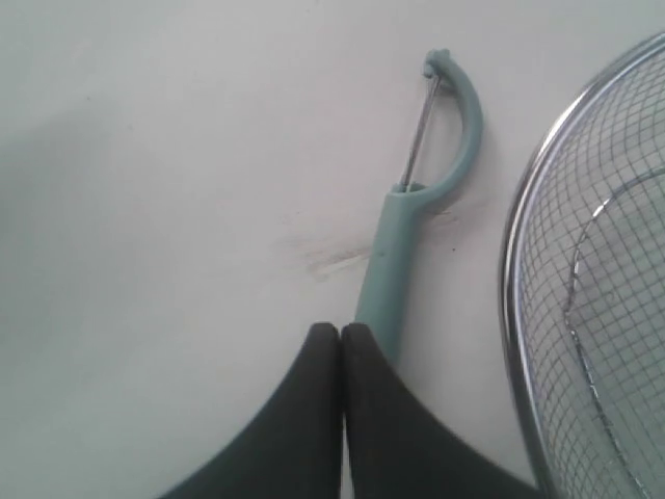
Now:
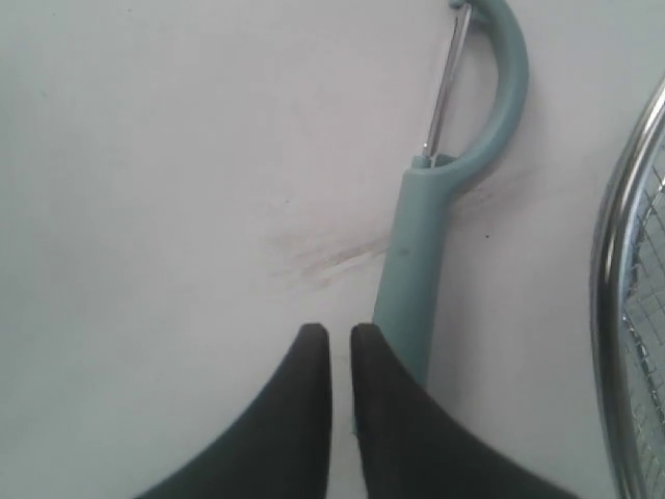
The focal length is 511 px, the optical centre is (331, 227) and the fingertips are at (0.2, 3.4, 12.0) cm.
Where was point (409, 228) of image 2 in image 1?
[386, 236]
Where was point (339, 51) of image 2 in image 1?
[340, 105]
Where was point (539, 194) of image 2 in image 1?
[494, 219]
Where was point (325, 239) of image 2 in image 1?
[325, 243]
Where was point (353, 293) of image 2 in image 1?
[345, 287]
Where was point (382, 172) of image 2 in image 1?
[370, 194]
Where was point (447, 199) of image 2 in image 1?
[417, 216]
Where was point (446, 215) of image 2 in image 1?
[418, 230]
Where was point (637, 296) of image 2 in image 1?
[575, 305]
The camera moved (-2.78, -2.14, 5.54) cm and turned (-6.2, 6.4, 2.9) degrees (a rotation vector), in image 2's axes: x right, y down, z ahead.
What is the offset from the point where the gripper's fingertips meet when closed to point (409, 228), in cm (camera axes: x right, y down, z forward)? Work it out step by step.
Match in image 1: (386, 236)
Lens distortion: small
With the camera's turn undone = (386, 236) rotated by (6.2, -6.4, -2.9) degrees = (328, 179)
Shift in x = 328 - 409 = -81 px
Pixels from centre = 328 - 331 = -3 px
Depth = (focal length * move right - pixels from centre * move ahead) / shift = (511 * (-2.78) - (-3) * 5.54) / (-81) = (-1420.58 - (-16.62)) / (-81) = -1403.96 / (-81) = 17.3 cm
Right of the camera = (x - centre x) * depth / focal length = (409 - 331) * 17.3 / 511 = 2.6 cm
Down from the camera = (y - centre y) * depth / focal length = (228 - 227) * 17.3 / 511 = 0.0 cm
From the fingertips = (right, down, depth) - fingertips = (2.6, 0.0, 17.3) - (0.2, 3.4, 12.0) = (2.4, -3.4, 5.3) cm
If I closed now, would that point be between the fingertips? no
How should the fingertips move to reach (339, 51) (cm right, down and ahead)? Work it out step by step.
Match in image 1: (340, 105)
Lens distortion: small
With the camera's turn undone = (340, 105) rotated by (6.2, -6.4, -2.9) degrees = (274, 45)
Shift in x = 274 - 339 = -65 px
Pixels from centre = 274 - 331 = -57 px
Depth = (focal length * move right - pixels from centre * move ahead) / shift = (511 * (-2.78) - (-57) * 5.54) / (-65) = (-1420.58 - (-315.78)) / (-65) = -1104.8 / (-65) = 17.0 cm
Right of the camera = (x - centre x) * depth / focal length = (339 - 331) * 17.0 / 511 = 0.3 cm
Down from the camera = (y - centre y) * depth / focal length = (51 - 227) * 17.0 / 511 = -5.9 cm
From the fingertips = (right, down, depth) - fingertips = (0.3, -5.9, 17.0) - (0.2, 3.4, 12.0) = (0.1, -9.3, 5.0) cm
If I closed now, would that point be between the fingertips? no
